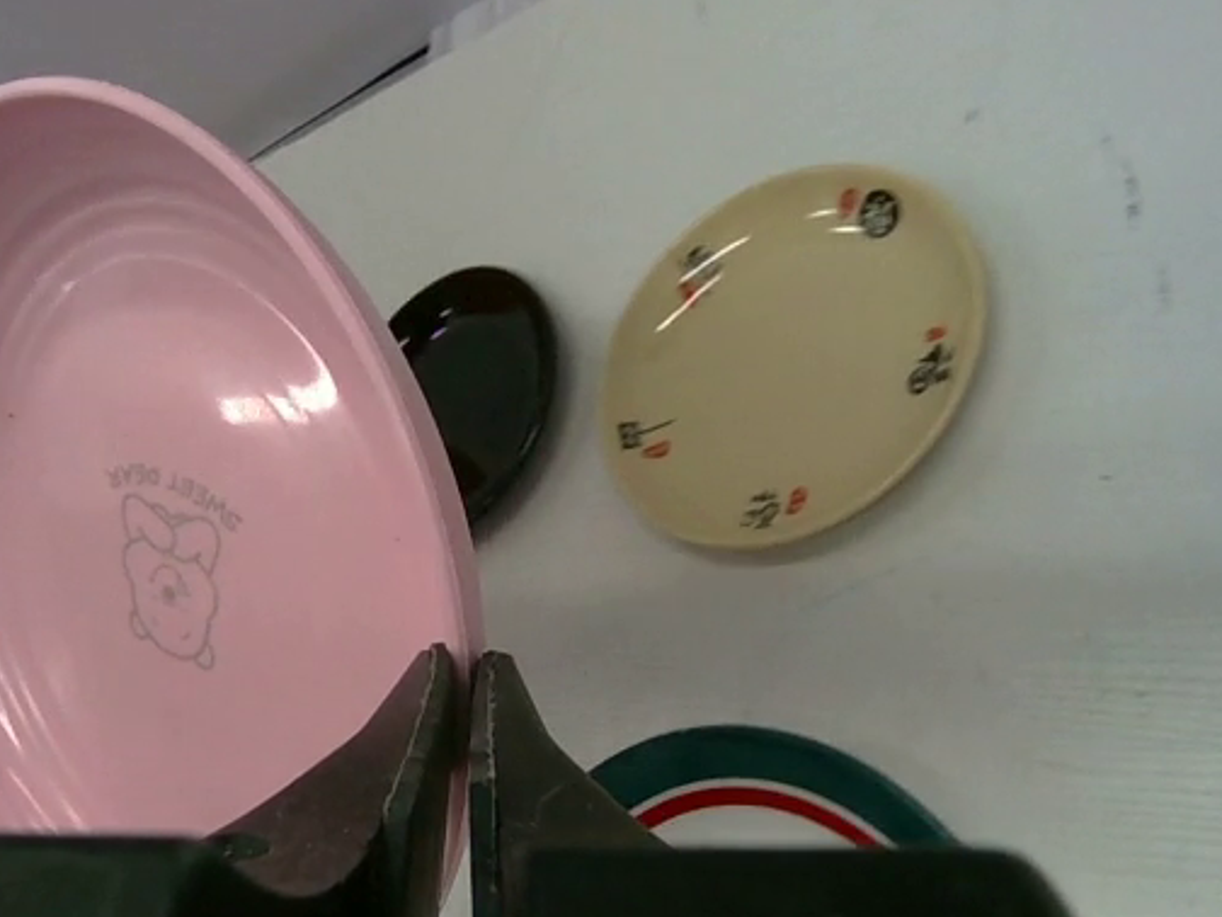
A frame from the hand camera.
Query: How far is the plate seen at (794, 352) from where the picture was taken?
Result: It's roughly 35.6 centimetres from the lens.
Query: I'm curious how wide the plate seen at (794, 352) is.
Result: My estimate is 14.9 centimetres.
